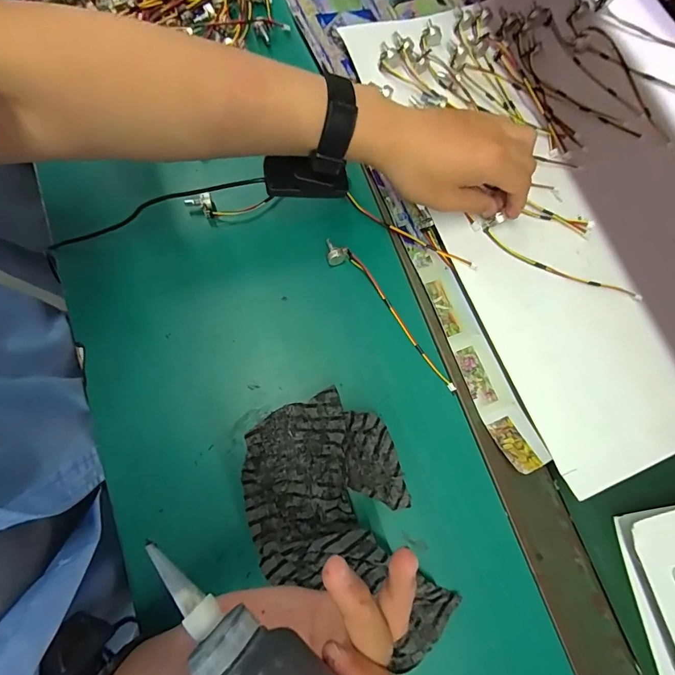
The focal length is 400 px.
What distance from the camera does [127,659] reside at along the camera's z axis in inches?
10.27

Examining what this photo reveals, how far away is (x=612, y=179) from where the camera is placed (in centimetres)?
39.6

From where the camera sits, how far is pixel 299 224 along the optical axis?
0.39 m

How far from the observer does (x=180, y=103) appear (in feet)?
0.80

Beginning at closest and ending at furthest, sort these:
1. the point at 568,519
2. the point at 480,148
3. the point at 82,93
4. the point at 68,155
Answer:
the point at 82,93 < the point at 68,155 < the point at 480,148 < the point at 568,519

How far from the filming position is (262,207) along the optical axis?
15.41 inches

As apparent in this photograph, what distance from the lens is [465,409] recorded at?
35.9cm

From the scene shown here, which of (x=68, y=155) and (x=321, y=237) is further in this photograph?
(x=321, y=237)

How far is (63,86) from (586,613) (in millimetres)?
513

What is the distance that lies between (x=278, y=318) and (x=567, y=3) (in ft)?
1.54

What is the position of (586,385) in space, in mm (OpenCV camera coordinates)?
(220, 42, 357)

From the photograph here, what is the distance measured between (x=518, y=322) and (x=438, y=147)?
0.566 ft

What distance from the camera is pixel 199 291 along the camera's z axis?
1.228ft

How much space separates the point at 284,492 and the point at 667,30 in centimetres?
63.0

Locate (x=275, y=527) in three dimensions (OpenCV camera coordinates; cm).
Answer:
(-4.9, 15.0, 31.8)

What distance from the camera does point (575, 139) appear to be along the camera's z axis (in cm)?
40.8

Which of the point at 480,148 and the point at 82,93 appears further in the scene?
the point at 480,148

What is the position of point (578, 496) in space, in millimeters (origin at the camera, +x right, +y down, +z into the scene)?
(191, 126, 321)

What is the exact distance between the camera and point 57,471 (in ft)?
0.97

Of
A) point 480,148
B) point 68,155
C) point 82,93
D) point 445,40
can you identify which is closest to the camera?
point 82,93

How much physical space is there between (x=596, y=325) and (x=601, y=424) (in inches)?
3.48

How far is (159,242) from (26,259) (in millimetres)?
504
